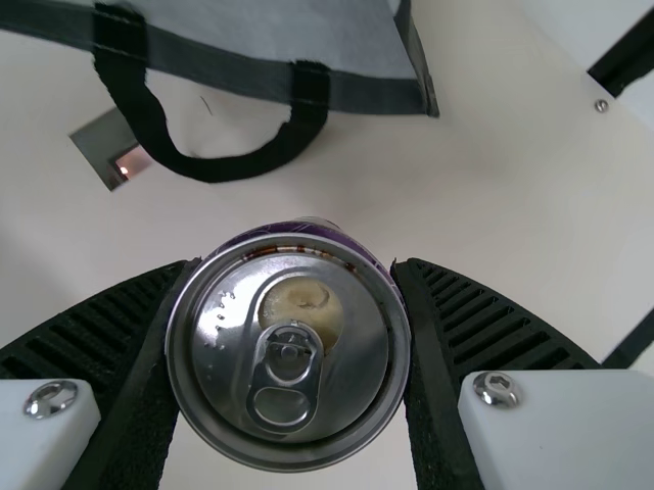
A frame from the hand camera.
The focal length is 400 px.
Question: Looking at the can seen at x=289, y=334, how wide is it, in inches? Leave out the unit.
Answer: 2.1

